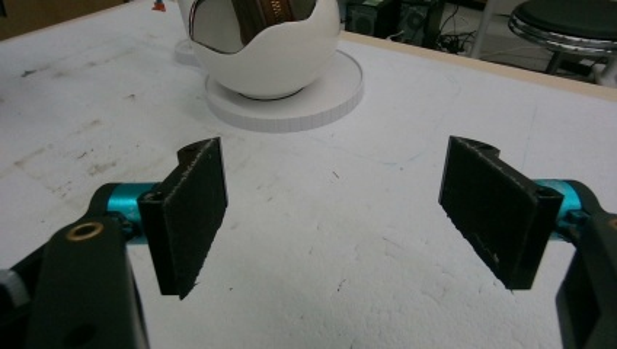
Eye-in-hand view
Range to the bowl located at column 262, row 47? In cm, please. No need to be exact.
24
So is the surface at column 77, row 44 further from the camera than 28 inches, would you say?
nope
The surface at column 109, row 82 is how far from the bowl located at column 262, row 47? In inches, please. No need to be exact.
9
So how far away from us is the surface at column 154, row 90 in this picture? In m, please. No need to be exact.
0.35
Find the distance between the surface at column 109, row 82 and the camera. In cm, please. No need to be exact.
37
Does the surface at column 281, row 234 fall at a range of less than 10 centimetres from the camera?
nope
